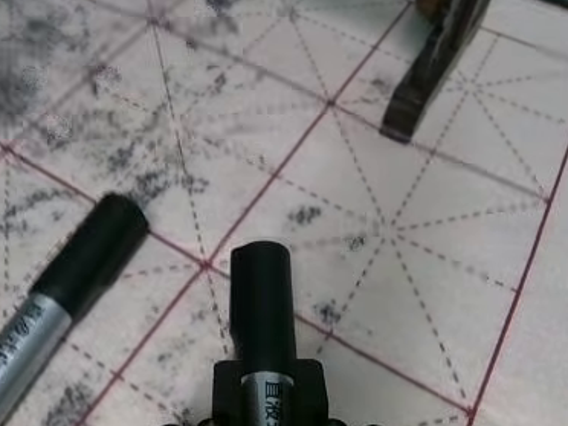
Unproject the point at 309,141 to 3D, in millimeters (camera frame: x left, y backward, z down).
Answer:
(-11, -261, -31)

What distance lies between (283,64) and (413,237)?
4.30 inches

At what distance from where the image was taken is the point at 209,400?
19.0cm

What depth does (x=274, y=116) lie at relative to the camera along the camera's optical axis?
26.8cm

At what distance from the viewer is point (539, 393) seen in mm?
202

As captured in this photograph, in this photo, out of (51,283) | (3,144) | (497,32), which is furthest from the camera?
(497,32)

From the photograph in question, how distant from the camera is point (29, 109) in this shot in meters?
0.258

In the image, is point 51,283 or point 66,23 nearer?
point 51,283

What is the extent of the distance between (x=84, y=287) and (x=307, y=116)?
0.414 feet

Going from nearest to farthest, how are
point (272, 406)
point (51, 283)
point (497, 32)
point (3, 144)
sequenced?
point (272, 406)
point (51, 283)
point (3, 144)
point (497, 32)

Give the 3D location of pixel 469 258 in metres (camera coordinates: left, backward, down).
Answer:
(-0.069, -0.232, 0.017)

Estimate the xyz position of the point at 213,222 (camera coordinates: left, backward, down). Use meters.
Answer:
(0.028, -0.231, 0.003)

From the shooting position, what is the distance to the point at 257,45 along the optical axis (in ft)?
0.974

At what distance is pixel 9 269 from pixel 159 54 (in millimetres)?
130

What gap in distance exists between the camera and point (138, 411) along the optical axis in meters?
0.186

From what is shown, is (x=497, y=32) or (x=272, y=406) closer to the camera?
(x=272, y=406)

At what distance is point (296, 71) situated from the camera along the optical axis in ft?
0.946

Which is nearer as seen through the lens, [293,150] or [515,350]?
[515,350]

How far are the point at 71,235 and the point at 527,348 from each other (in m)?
0.162

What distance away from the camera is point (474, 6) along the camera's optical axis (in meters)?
0.251

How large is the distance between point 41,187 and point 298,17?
161 millimetres

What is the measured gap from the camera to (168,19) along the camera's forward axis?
304mm

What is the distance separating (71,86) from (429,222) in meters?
0.169
